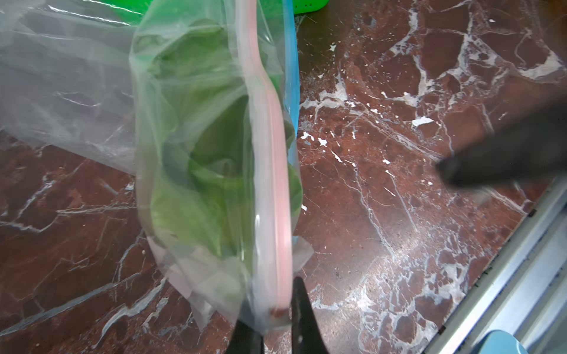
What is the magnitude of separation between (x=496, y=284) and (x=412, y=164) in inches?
5.71

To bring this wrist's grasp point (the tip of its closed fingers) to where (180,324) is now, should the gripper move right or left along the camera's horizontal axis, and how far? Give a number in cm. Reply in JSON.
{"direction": "left", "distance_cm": 10.9}

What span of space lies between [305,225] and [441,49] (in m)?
0.311

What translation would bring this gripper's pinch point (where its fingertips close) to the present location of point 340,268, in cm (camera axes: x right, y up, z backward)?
(6.5, -4.7, -12.5)

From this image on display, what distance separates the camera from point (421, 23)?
30.1 centimetres

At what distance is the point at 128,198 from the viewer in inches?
9.71

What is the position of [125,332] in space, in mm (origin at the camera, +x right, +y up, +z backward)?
(-168, -157, -211)

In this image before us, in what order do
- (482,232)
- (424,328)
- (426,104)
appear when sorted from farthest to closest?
(426,104) > (482,232) > (424,328)

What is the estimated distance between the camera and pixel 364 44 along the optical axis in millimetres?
295

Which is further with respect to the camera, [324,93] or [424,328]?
[324,93]

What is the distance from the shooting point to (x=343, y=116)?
267 mm

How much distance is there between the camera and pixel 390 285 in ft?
0.707

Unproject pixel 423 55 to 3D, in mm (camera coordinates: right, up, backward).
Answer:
(204, 163, -287)

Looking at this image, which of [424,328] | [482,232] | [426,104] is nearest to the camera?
[424,328]

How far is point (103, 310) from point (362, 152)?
0.344 meters

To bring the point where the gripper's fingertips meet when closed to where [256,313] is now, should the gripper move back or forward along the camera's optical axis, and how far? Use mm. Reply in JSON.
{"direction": "back", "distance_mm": 25}

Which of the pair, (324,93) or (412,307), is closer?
(412,307)

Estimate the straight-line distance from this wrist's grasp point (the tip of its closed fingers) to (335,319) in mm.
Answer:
156

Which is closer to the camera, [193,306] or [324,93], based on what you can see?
[193,306]

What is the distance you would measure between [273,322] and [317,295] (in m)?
0.176

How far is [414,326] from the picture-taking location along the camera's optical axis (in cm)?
20.6

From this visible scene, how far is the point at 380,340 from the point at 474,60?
0.365 m

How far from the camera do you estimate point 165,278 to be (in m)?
0.223

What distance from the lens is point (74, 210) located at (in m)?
0.245

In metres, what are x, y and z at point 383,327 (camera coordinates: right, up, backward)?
(0.105, -0.148, -0.206)

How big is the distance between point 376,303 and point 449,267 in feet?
0.296

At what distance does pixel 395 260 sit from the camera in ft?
0.726
